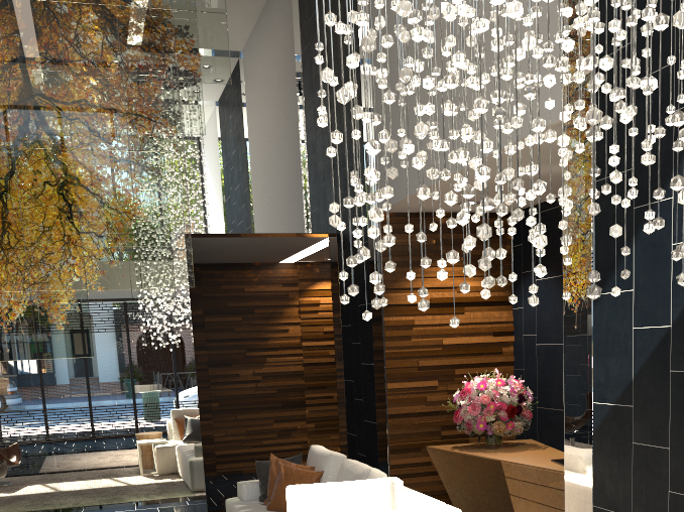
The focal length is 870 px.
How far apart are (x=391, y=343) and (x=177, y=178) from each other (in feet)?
7.61

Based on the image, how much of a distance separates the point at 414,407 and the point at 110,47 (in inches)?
154

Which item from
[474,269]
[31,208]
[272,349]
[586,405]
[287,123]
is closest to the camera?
[474,269]

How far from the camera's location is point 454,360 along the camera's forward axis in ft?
26.5

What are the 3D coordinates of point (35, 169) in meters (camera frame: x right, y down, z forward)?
(-2.50, -0.66, 7.74)

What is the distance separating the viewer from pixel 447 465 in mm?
7604

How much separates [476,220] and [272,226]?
572cm

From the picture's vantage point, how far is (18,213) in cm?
766

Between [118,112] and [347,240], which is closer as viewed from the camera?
[118,112]

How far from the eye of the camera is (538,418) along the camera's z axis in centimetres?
774

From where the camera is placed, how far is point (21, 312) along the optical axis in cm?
756

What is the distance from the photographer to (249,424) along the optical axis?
11769 millimetres

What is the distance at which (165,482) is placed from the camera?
858cm

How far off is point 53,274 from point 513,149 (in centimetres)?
529

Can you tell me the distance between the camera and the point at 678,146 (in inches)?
112

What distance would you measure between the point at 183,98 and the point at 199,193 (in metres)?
0.86

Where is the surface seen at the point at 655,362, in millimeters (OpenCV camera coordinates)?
(1462, 474, 4029)

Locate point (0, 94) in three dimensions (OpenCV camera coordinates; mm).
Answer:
(-2723, -1223, 7741)

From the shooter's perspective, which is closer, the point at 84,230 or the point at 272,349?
the point at 84,230

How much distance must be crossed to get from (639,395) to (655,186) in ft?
3.13

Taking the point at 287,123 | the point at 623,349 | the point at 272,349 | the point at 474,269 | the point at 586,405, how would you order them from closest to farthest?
the point at 474,269
the point at 623,349
the point at 586,405
the point at 287,123
the point at 272,349

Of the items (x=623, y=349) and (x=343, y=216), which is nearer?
(x=623, y=349)

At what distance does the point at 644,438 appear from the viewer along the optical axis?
4.07m
